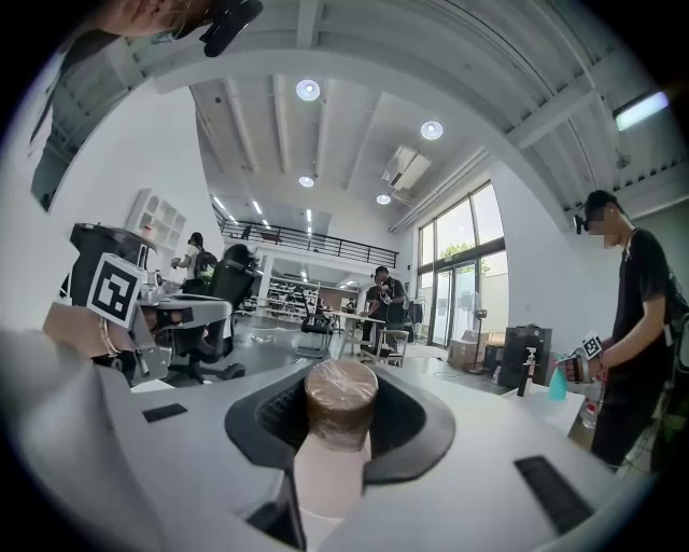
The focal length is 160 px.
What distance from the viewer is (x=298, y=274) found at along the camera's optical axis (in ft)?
22.177

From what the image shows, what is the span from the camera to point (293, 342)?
310.5 cm

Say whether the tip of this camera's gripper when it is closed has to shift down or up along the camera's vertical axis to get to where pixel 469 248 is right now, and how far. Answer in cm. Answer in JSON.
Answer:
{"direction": "up", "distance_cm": 91.9}

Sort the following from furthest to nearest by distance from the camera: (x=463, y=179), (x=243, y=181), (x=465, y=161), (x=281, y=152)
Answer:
(x=243, y=181)
(x=281, y=152)
(x=463, y=179)
(x=465, y=161)

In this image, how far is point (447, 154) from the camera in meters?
3.844

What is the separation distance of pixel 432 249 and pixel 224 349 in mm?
6349

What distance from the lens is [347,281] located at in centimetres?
728.6

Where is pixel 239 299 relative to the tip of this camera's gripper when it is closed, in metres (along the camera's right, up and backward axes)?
(-0.895, -0.113, -1.106)

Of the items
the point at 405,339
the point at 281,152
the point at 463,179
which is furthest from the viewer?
the point at 281,152

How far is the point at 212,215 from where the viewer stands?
307.8 centimetres

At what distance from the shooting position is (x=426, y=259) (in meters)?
5.811

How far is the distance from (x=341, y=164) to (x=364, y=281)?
5022mm

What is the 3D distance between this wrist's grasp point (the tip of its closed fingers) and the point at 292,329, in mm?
4933

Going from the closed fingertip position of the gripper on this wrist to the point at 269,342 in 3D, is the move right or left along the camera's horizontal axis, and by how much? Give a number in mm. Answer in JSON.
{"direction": "left", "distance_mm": 1434}

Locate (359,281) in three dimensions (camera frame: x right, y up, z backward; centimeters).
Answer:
(55.3, -11.6, -732.3)

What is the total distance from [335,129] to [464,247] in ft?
17.802

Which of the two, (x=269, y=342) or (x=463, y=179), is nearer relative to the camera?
(x=269, y=342)

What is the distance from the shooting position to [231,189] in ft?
18.070

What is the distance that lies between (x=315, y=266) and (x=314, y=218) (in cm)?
223.7

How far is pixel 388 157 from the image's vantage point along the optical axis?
15.666 feet

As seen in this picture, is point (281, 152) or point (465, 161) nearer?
point (465, 161)

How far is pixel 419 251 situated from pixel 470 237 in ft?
8.034

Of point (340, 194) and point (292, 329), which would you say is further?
point (340, 194)

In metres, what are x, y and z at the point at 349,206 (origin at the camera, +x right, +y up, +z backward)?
(0.111, 3.258, -6.864)

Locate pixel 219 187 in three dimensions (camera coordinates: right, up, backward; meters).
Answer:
(-5.471, 3.957, -5.311)

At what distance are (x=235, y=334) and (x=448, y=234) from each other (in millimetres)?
6465

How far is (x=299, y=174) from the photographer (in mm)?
6179
